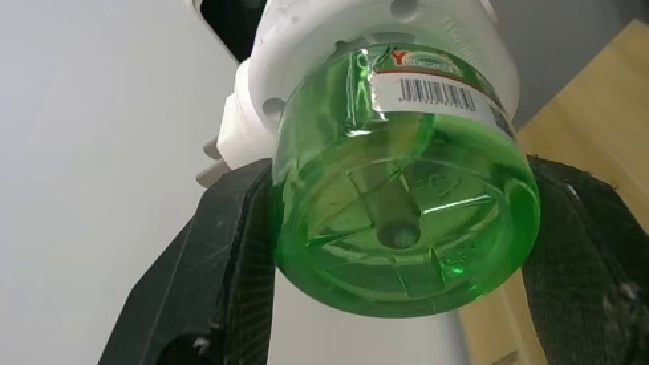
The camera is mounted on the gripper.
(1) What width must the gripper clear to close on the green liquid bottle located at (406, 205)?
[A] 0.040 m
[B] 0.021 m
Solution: [A]
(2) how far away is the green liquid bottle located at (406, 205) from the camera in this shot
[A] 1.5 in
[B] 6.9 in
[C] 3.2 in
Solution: [C]
